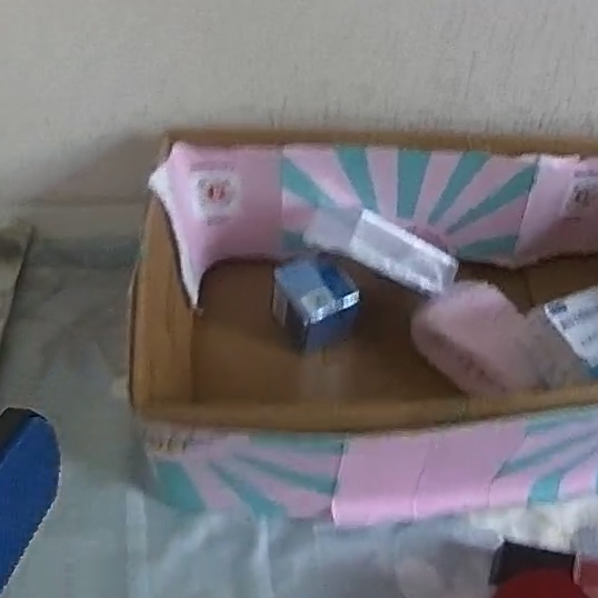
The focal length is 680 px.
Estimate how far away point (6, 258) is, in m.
0.42
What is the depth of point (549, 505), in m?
0.36
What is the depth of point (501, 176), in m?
0.40
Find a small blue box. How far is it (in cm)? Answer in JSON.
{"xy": [314, 292], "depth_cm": 39.0}
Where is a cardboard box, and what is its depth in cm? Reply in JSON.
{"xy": [350, 434], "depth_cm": 27.7}
